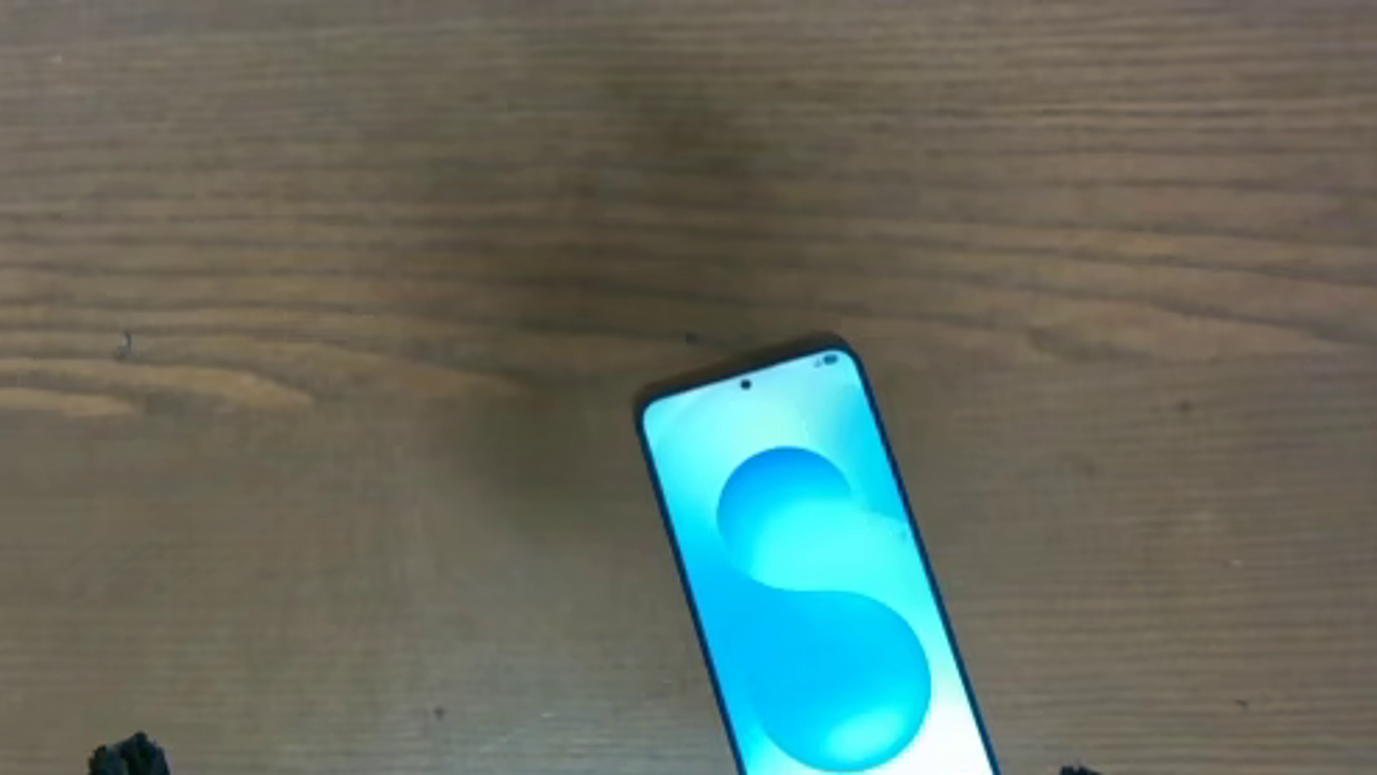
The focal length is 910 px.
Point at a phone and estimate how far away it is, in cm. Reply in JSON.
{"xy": [809, 586], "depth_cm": 28.2}
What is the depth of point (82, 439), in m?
0.311
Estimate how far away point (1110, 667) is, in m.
0.285
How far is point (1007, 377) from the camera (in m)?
0.300
